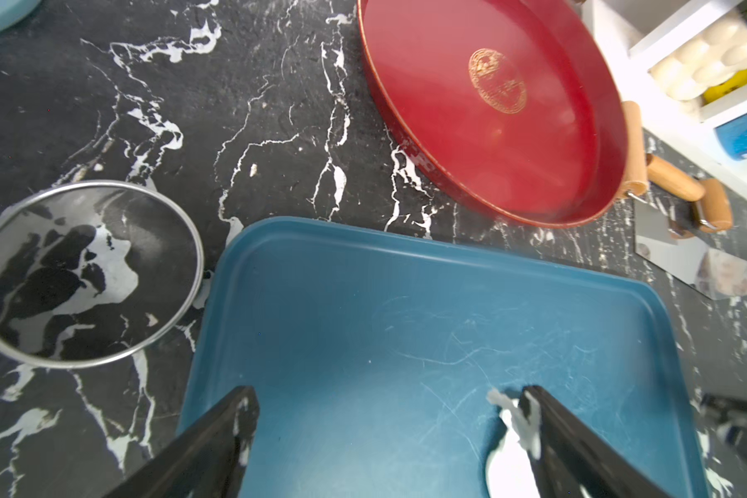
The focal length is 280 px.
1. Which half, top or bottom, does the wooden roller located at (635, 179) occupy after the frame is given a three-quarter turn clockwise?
top
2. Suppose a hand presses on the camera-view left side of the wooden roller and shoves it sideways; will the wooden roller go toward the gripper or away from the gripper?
away from the gripper
